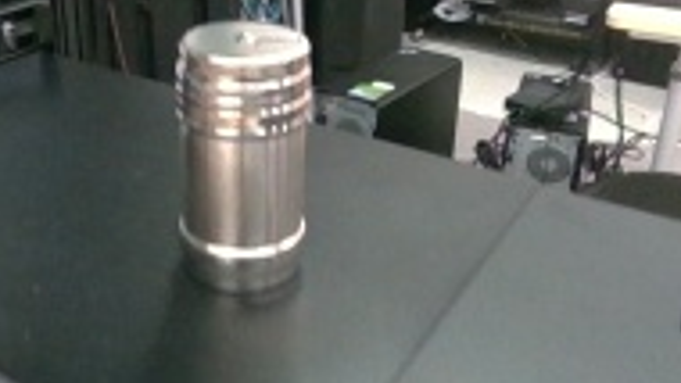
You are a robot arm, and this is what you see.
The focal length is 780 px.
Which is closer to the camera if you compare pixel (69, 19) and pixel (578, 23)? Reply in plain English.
From the camera's viewpoint, the closer of pixel (69, 19) and pixel (578, 23) is pixel (69, 19).

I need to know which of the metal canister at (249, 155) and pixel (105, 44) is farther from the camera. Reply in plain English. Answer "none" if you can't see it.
In this photo, of the metal canister at (249, 155) and pixel (105, 44), the more distant one is pixel (105, 44).

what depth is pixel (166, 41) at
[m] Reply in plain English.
Pixel (166, 41) appears at a camera distance of 1.98 meters.

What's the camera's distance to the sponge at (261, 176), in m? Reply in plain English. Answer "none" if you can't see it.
none

